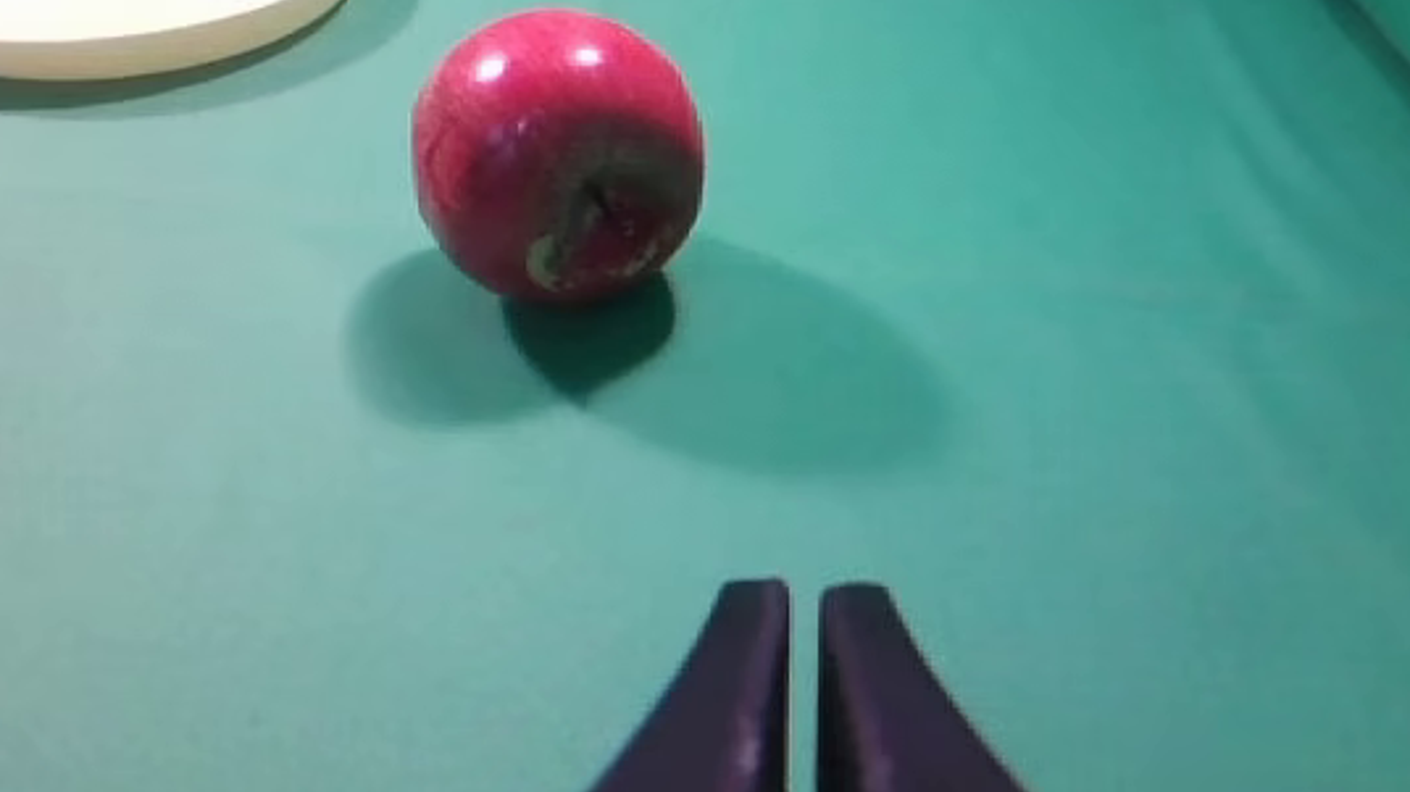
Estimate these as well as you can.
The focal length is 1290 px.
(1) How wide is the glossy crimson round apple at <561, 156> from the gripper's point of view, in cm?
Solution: 7.6 cm
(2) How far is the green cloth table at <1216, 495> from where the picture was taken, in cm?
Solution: 33.1 cm
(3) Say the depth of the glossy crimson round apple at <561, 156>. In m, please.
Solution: 0.327 m
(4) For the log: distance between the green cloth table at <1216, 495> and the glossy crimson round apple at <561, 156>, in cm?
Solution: 18.7 cm
